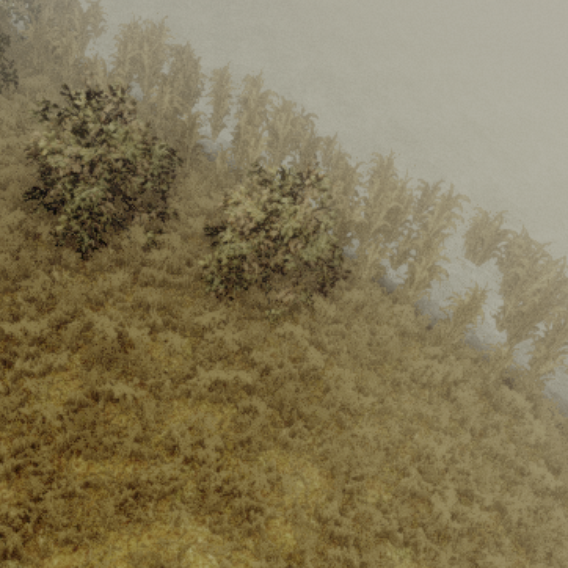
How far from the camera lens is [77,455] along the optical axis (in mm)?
7336

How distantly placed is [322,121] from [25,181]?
1140 centimetres

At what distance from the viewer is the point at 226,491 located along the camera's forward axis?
7.28 metres

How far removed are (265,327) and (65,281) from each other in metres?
3.85

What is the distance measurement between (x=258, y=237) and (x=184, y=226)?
2704 mm

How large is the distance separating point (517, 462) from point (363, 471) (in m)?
3.11

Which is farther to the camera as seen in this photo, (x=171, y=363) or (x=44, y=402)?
(x=171, y=363)

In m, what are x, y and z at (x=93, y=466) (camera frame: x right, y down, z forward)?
(-2.75, 2.66, 7.27)

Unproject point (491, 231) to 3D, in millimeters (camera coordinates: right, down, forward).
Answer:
(5604, -1386, 13382)

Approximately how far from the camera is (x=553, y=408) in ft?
32.8

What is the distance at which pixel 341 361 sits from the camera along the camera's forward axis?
32.8 ft

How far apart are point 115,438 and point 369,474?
3958 millimetres

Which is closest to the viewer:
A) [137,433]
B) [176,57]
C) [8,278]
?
[137,433]

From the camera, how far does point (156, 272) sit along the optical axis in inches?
402

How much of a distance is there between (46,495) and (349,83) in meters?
21.5

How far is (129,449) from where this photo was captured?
23.2ft

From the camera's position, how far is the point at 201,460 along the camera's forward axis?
296 inches

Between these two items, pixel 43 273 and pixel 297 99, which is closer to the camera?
pixel 43 273

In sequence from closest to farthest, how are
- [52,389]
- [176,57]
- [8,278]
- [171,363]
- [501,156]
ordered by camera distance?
[52,389] → [171,363] → [8,278] → [176,57] → [501,156]

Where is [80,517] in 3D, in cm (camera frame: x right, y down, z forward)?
(-272, 315, 672)

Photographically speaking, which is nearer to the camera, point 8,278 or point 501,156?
point 8,278

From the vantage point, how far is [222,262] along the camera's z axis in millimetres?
9455

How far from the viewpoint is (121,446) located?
23.7 ft
